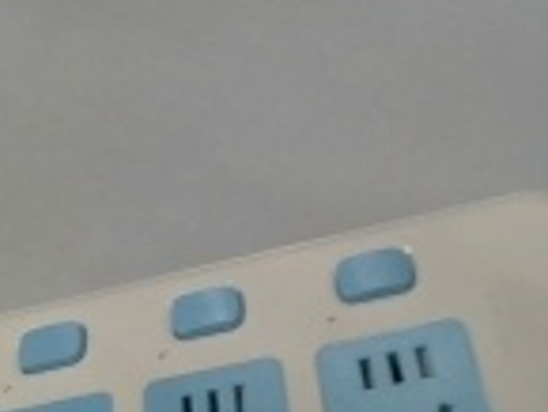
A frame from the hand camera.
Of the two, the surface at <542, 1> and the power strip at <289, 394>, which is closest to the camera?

The power strip at <289, 394>, by the look of it.

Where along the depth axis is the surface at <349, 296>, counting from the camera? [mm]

196 millimetres from the camera.

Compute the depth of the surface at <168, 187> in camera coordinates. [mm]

272 millimetres.

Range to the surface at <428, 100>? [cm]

Maybe 26.7 centimetres.

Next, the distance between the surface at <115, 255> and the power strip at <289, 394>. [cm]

They're about 9.7 centimetres apart.

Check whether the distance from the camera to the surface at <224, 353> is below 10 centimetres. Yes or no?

no

